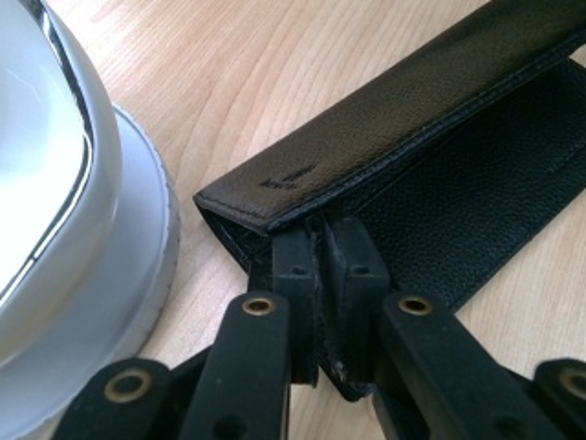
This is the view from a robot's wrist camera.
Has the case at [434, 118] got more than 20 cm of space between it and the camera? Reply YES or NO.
NO
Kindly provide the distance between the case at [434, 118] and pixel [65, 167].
approximately 14.3 cm
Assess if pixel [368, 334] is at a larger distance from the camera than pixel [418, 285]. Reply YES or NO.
NO
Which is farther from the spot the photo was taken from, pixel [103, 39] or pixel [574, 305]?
pixel [103, 39]
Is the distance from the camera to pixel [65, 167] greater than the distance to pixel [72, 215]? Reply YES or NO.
YES
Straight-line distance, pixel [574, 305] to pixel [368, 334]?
approximately 12.7 cm
